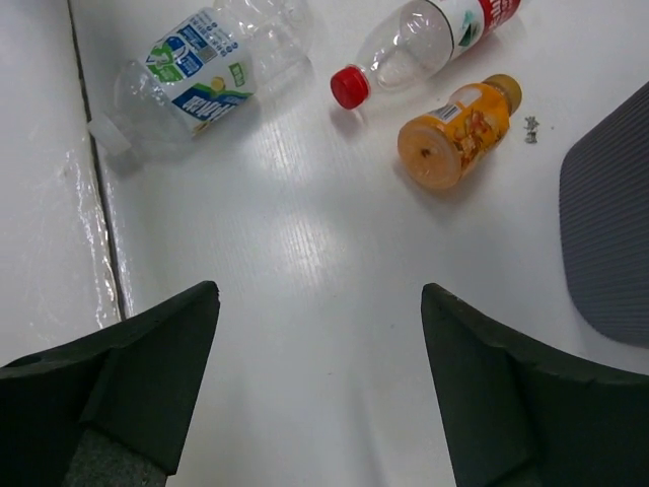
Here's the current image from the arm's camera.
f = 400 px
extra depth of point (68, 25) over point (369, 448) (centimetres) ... 6.1
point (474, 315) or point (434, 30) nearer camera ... point (474, 315)
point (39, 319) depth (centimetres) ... 29.4
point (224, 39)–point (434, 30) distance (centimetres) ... 16.9
